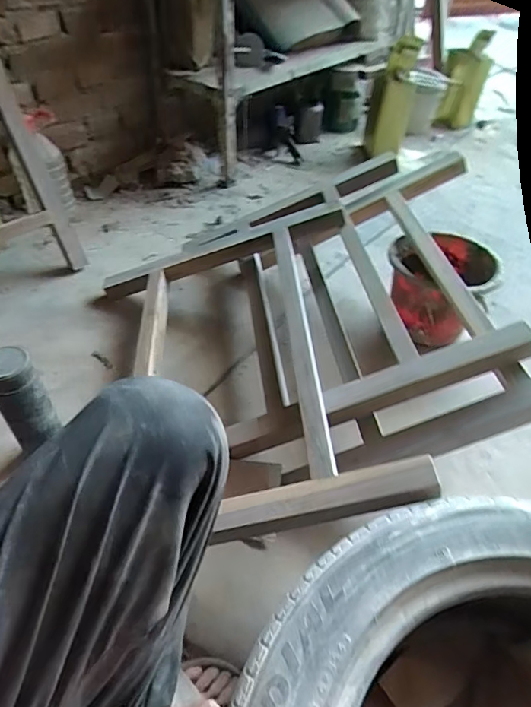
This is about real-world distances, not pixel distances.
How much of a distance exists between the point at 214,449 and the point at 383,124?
1.72 meters

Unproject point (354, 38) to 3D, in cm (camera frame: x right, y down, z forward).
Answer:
(33.9, -120.7, 183.9)

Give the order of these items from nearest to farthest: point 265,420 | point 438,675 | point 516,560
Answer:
point 516,560 < point 438,675 < point 265,420

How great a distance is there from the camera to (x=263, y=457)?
0.78 metres

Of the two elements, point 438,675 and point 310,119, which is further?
point 310,119

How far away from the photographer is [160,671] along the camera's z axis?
0.43 m

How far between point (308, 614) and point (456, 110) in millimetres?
2238

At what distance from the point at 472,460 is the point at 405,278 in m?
0.36

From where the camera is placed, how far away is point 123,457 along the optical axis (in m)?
0.30

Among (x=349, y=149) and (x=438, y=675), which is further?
(x=349, y=149)

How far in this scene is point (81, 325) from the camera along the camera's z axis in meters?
1.06

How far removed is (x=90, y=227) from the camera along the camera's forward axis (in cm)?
133.2

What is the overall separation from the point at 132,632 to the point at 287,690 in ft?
0.59

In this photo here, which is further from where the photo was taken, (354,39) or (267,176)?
(354,39)

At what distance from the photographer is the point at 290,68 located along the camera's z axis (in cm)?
158.8

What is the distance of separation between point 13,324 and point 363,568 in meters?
0.91

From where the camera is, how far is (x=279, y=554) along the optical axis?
0.69 metres

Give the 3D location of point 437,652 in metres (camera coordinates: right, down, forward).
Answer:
(0.211, 0.369, 0.592)

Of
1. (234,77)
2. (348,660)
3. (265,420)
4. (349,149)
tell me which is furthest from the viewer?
(349,149)

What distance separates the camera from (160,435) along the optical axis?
305 mm

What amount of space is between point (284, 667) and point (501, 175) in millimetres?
1786

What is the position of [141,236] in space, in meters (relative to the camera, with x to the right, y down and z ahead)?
(-0.337, -0.320, 1.309)

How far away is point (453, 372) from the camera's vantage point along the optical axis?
68.9cm
